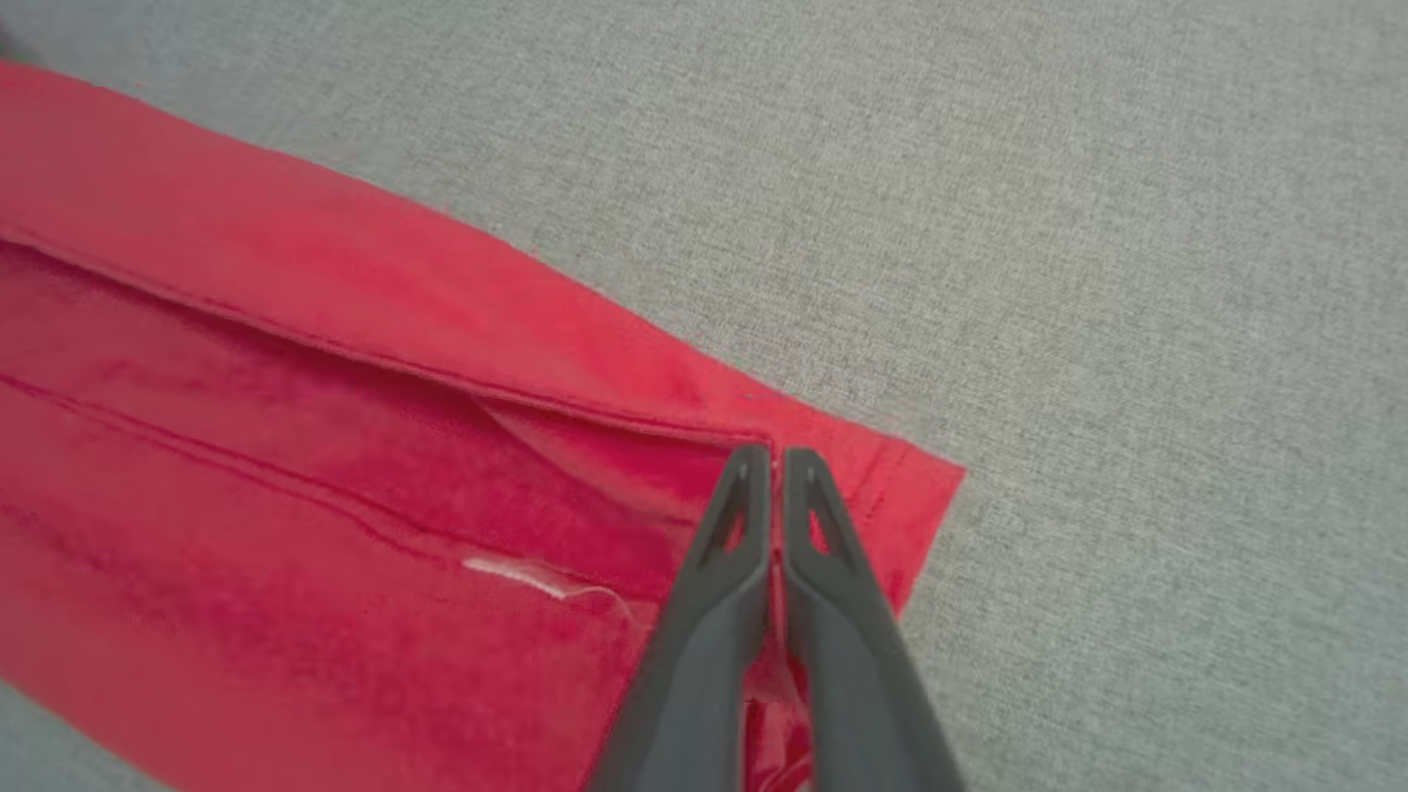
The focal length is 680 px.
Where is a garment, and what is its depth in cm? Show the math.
Location: (296, 462)
Opposite edges: (143, 768), (421, 207)
Size in pixels = sqrt((421 - 143)^2 + (768 - 207)^2) = 626 px
Real size ≈ 15.4 cm
Depth = focal length * real size / size in pixels = 680 * 15.4 / 626 = 16.7 cm
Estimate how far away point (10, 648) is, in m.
0.164
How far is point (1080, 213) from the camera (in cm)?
19.2
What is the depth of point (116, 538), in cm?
16.8
